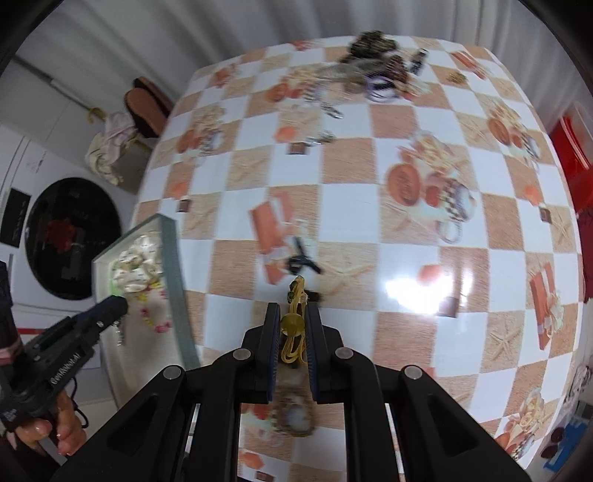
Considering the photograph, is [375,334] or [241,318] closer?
[375,334]

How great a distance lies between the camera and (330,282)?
0.22 meters

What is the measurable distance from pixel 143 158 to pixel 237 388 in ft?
4.95

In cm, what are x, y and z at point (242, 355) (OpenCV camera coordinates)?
(-1.7, 3.5, 7.2)

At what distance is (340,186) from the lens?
9.39 inches

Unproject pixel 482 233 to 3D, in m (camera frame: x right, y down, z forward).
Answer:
(0.205, -0.020, 0.180)

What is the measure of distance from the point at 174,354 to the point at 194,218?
185 millimetres

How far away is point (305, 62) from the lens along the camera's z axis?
1.004 feet

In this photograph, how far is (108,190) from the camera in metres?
0.74

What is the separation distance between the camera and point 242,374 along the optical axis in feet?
0.23

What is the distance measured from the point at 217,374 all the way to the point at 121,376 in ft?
1.28

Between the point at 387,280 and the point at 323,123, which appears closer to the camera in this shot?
the point at 387,280

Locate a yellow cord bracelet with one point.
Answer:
(292,333)

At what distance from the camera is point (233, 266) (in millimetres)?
257

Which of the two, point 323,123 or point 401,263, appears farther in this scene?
point 323,123

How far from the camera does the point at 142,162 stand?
1.10 meters

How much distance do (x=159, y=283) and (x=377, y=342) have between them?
0.909 feet

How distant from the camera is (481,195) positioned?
0.609 feet
